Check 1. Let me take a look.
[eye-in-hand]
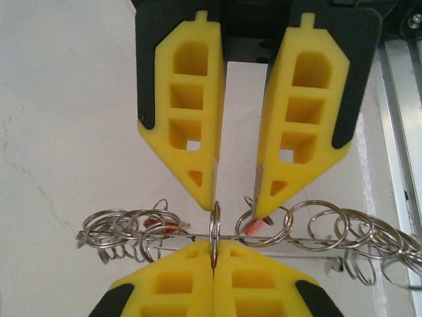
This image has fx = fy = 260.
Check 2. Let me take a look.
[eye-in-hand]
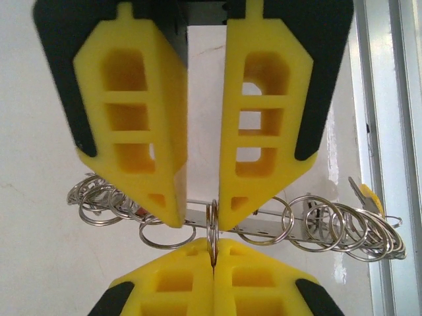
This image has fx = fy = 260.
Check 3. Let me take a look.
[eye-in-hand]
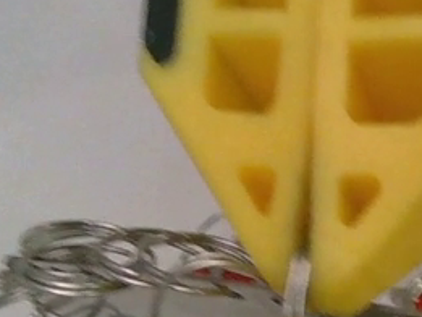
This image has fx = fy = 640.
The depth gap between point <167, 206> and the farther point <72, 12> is 4.2 inches.
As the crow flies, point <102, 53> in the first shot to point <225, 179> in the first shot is 10.1 inches.
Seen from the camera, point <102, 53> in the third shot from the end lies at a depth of 14.5 inches.
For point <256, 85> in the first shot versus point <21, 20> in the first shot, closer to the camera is point <256, 85> in the first shot.
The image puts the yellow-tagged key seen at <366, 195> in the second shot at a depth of 8.7 inches.
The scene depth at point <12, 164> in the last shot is 14.9 inches.
